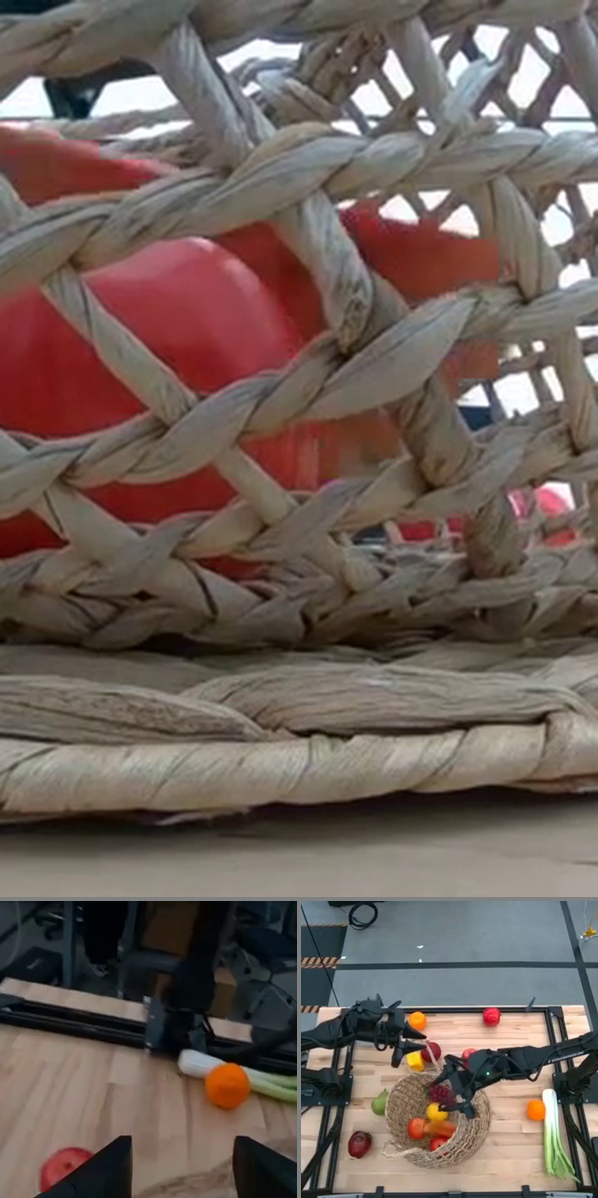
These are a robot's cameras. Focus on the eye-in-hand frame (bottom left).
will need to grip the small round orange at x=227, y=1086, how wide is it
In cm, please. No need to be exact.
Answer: ~8 cm
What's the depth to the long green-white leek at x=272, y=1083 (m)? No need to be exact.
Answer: ~0.64 m
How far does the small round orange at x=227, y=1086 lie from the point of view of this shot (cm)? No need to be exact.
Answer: ~57 cm
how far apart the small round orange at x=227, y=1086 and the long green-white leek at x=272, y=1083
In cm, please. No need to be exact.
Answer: ~12 cm
